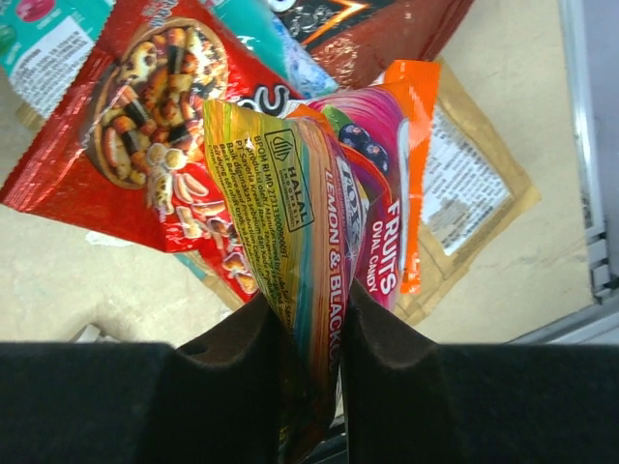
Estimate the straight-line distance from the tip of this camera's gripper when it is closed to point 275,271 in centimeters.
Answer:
5.4

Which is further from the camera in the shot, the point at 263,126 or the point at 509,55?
the point at 509,55

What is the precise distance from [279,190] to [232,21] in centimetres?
13.4

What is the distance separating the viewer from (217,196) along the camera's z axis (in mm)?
176

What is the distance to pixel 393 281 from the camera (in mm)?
154

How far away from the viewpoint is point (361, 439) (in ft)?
0.27

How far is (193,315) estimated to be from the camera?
0.985 feet

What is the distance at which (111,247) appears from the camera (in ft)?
0.89

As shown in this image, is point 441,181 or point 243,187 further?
point 441,181

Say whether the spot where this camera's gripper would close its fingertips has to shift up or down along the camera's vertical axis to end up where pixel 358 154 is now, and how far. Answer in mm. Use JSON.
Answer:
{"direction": "up", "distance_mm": 46}

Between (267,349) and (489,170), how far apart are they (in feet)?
0.67

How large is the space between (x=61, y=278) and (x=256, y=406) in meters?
0.26

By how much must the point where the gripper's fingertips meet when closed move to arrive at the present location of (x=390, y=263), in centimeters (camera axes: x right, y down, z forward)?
(3.1, -0.5, 0.2)

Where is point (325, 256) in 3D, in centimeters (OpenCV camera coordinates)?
(0.2, 0.5, 9.8)

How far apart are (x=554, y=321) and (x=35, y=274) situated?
44.7 cm

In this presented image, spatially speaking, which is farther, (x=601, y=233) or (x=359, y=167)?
(x=601, y=233)

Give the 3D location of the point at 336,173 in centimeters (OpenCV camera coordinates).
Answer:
(0.5, -1.7, 10.1)

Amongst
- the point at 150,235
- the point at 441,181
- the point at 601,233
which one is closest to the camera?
the point at 150,235

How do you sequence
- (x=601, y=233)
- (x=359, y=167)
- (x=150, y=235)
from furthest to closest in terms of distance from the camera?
1. (x=601, y=233)
2. (x=150, y=235)
3. (x=359, y=167)

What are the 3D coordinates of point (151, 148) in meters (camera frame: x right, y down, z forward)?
(-0.071, -0.038, 0.162)

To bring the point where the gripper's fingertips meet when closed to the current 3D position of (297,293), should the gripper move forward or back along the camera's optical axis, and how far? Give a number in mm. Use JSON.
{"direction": "back", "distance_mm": 52}

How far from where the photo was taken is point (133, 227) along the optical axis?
173 mm

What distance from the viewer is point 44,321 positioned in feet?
0.93

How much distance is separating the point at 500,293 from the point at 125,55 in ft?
1.09

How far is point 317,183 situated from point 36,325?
0.29 m

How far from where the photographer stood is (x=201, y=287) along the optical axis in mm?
293

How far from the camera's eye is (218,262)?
7.68 inches
